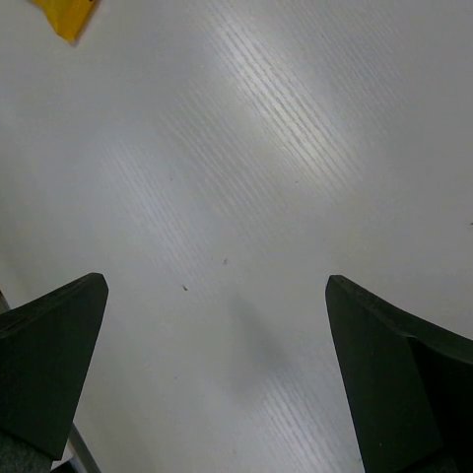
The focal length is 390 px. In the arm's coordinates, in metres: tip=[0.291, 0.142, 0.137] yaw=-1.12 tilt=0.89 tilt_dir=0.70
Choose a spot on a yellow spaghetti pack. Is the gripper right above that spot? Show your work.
Yellow spaghetti pack: at (66, 15)
Going straight down, the gripper lands at: (274, 258)
Gap right in the image ≈ -0.162 m
Gap up in the image ≈ 0.185 m
Image right, in the arm's axes = (cos(yaw), sin(yaw)) = (cos(-1.12), sin(-1.12)) = (0.436, -0.900)
Image up, in the arm's axes = (-sin(yaw), cos(yaw)) = (0.900, 0.436)
Move = gap right × image right + gap up × image up = -0.162 × (0.436, -0.900) + 0.185 × (0.900, 0.436) = (0.096, 0.226) m
Goal = tip + move = (0.291, 0.142) + (0.096, 0.226) = (0.387, 0.368) m
Distance to move = √(0.096² + 0.226²) = 0.246 m
Lined up (within 0.02 m)? 0.246 ≥ 0.02, so no
